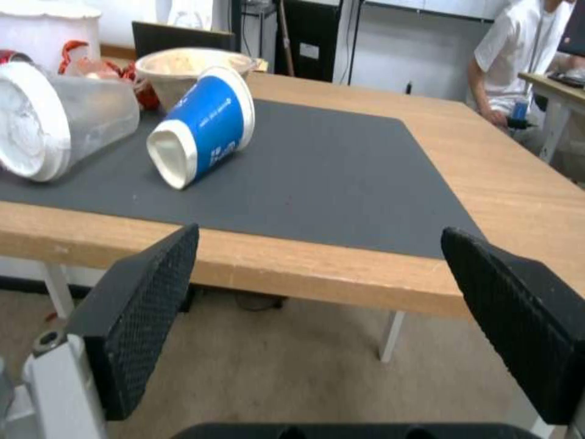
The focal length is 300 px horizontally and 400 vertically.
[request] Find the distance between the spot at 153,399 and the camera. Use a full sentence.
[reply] The camera is separated from the spot at 153,399 by 92.0 cm.
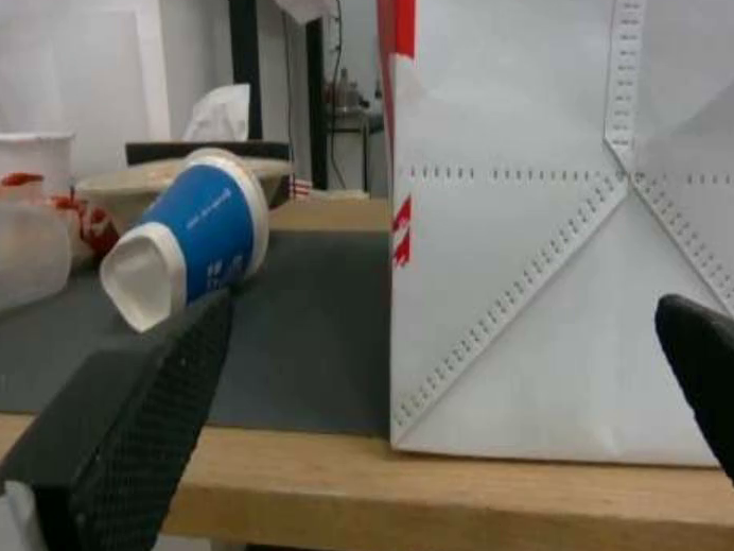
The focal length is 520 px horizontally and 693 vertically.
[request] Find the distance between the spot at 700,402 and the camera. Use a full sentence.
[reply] The camera is separated from the spot at 700,402 by 10.1 cm.
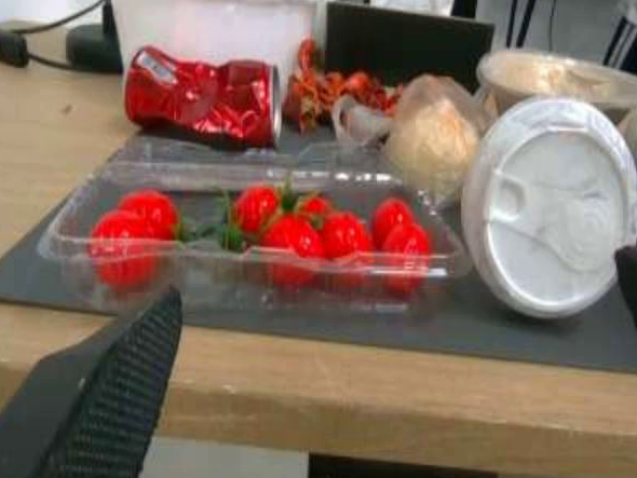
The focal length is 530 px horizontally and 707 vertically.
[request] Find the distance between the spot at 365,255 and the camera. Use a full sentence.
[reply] The camera is separated from the spot at 365,255 by 23.7 cm.
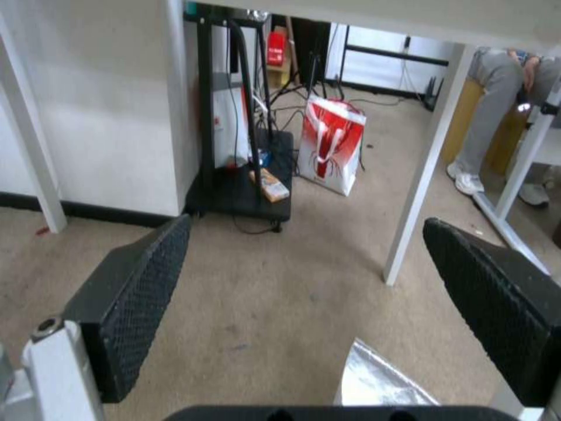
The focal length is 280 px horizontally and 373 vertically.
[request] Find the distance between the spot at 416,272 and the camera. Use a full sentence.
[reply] The camera is separated from the spot at 416,272 by 109.2 cm.
